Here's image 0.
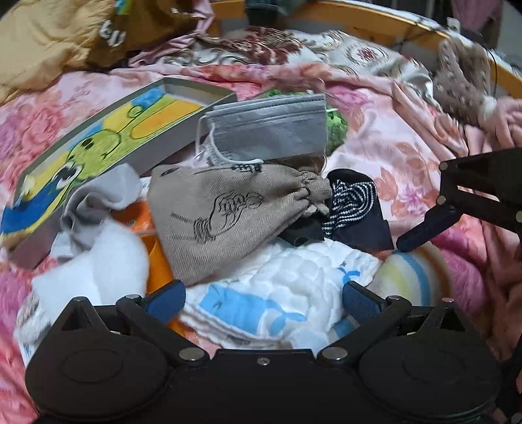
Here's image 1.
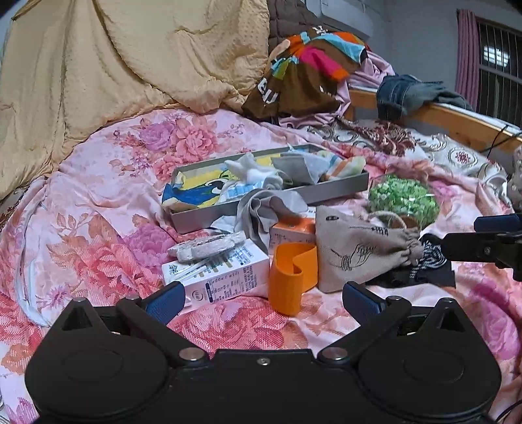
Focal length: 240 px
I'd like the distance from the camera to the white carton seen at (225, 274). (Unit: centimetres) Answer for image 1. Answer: 24.0 cm.
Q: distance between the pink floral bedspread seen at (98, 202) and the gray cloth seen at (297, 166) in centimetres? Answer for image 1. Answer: 38.8 cm.
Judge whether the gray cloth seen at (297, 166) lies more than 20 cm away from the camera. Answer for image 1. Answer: Yes.
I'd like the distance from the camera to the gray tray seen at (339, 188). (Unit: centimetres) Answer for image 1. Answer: 40.4 cm.
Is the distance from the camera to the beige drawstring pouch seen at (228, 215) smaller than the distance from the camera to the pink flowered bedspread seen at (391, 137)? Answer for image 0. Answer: Yes.
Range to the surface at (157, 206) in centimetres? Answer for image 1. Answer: 37.3 cm.
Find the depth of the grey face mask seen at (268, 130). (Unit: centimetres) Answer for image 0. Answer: 16.2 cm.
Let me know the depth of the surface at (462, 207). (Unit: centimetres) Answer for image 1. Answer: 34.2 cm.
